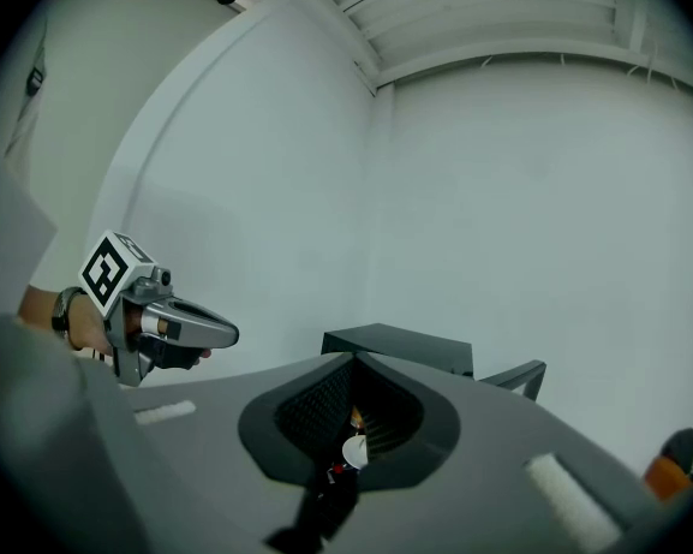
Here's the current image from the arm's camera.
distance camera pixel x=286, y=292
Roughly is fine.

It's roughly 0.73 m from the lens.

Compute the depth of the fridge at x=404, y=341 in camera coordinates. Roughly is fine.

I'd estimate 0.53 m.

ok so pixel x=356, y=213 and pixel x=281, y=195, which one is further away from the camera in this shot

Farther: pixel x=356, y=213

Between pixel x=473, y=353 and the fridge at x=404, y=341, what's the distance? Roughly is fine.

Straight line: 0.35 m.

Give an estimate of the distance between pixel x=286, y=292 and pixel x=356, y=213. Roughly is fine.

~0.61 m

